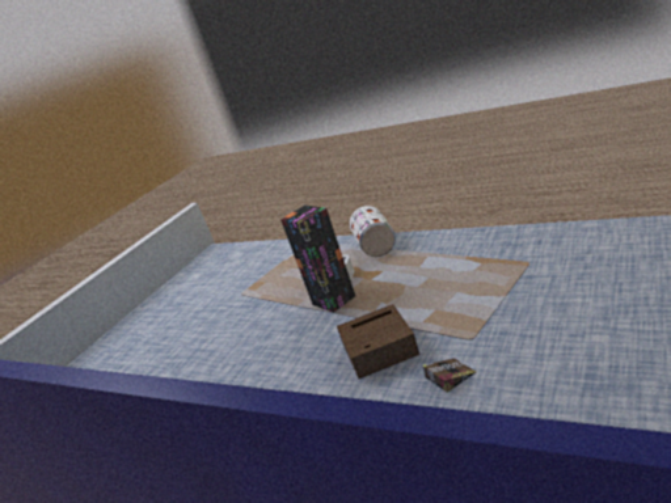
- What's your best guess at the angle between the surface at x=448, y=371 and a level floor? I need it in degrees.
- ~23 deg.
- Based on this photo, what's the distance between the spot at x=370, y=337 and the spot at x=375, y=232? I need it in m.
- ~0.32 m.
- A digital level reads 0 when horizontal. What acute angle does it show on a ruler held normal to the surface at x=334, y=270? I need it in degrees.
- ~0 deg.
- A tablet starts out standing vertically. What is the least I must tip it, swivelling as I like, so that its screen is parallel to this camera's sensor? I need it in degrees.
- ~25 deg.
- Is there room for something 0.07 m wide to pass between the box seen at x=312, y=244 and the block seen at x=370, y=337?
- Yes.
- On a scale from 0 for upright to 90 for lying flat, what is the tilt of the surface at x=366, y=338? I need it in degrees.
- ~90 deg.
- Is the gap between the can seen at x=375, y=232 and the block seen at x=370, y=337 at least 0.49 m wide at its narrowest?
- No.
